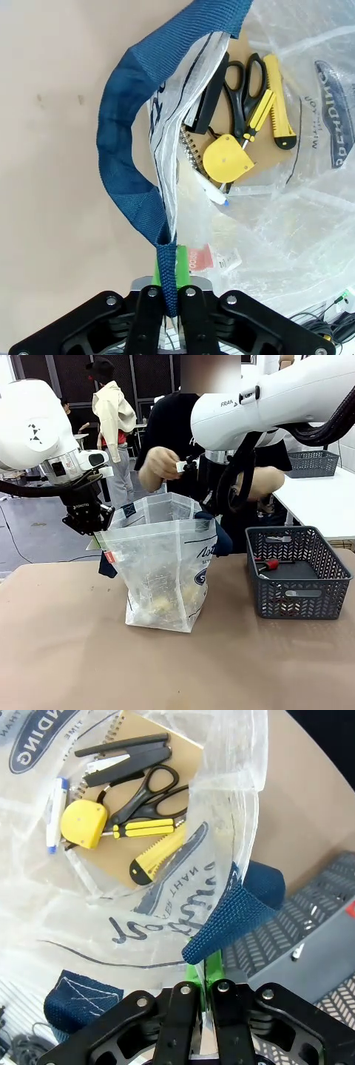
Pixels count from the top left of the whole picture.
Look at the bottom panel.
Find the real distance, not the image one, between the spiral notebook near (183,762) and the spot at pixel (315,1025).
346 mm.
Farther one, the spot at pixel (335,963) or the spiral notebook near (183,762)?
The spot at pixel (335,963).
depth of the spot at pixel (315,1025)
76 mm.
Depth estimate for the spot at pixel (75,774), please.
349 mm.
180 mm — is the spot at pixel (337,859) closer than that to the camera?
No.
